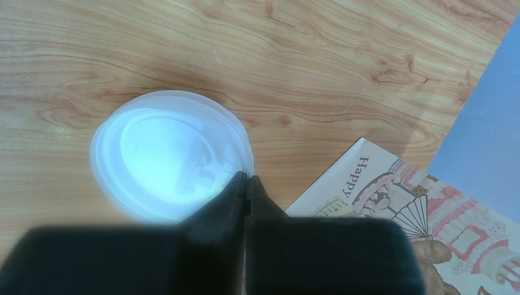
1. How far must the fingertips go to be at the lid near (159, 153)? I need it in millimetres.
Distance from the claw tips to the lid near (159, 153) is estimated at 58 millimeters.
